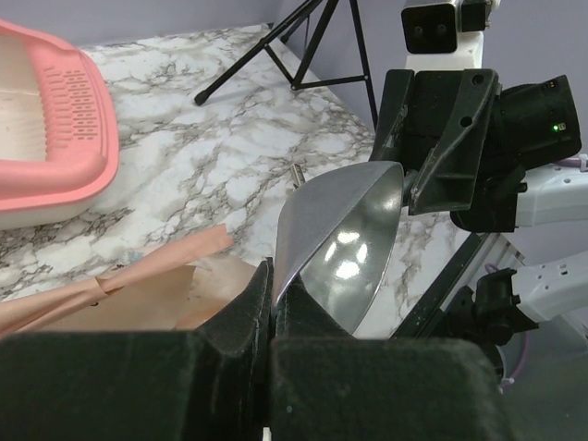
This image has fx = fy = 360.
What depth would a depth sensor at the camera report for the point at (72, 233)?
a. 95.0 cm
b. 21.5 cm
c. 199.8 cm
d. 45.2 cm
d.
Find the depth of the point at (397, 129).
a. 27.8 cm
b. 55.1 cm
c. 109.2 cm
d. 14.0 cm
a.
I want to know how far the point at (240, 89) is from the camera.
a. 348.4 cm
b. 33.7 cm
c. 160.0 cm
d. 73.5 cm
d.
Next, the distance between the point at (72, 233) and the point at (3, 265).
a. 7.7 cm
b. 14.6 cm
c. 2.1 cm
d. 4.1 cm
a.
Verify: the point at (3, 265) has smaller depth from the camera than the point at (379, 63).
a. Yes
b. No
a.
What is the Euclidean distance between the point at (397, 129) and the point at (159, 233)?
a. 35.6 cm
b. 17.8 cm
a.
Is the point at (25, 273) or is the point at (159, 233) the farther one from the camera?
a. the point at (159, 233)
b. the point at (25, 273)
a.
